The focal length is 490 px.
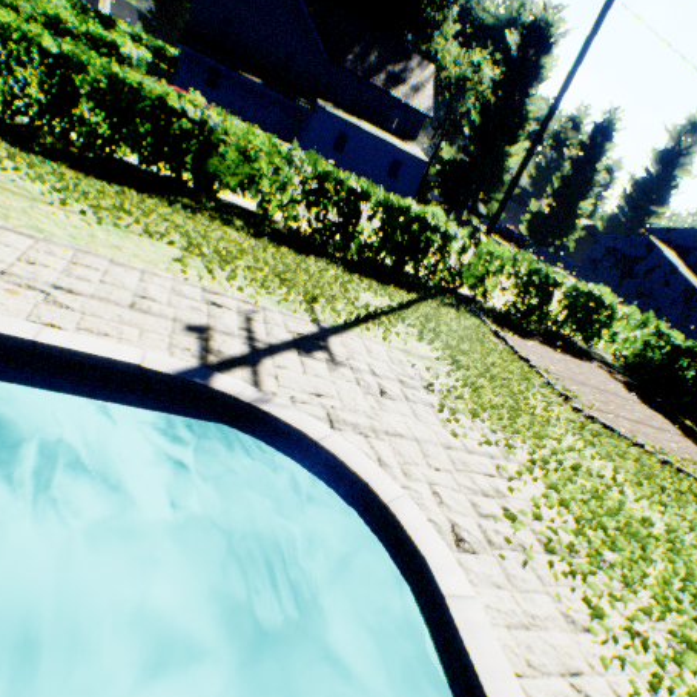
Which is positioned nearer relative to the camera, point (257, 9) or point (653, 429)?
point (653, 429)

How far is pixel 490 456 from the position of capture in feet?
19.5

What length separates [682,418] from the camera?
12.8m

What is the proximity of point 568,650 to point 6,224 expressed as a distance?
24.4ft

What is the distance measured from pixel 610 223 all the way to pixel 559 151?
1416cm

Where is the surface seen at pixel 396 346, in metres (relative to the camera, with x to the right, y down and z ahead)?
(0.84, 0.00, 8.28)

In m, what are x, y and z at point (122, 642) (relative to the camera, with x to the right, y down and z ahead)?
(-2.47, 3.24, 5.25)

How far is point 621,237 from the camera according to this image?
1996 inches

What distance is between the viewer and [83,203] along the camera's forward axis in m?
8.05

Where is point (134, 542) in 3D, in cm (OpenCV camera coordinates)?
(-245, 227, 564)

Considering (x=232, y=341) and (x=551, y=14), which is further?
(x=551, y=14)

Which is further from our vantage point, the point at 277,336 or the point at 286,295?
the point at 286,295

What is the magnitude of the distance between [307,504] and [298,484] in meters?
0.23

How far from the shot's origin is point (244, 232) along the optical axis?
10.6 metres

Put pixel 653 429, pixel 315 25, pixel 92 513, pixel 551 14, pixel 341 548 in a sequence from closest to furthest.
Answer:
pixel 341 548 → pixel 92 513 → pixel 653 429 → pixel 551 14 → pixel 315 25

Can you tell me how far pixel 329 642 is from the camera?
4723 mm

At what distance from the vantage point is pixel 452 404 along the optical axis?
6.96 meters

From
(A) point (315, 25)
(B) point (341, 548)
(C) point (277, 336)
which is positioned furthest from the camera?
(A) point (315, 25)

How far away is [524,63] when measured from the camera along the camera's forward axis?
36626 millimetres

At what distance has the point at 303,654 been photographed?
5031 mm

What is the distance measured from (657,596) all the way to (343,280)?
796 centimetres

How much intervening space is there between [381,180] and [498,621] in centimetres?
4314

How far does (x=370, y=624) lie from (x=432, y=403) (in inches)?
125
